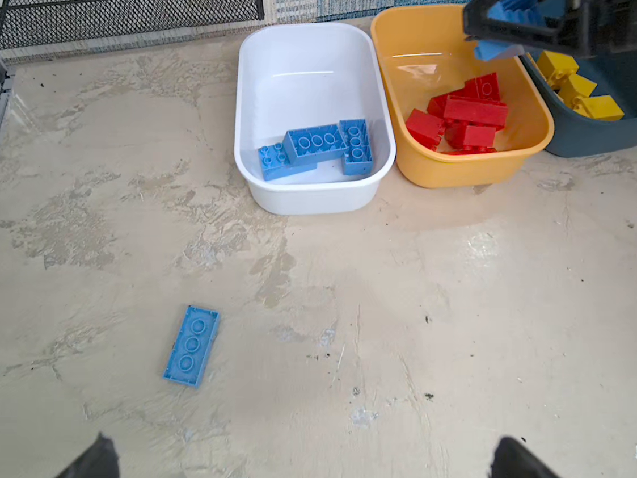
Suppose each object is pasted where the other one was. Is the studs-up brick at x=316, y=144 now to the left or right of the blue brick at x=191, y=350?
left
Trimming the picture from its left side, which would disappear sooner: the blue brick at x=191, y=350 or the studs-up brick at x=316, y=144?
the blue brick
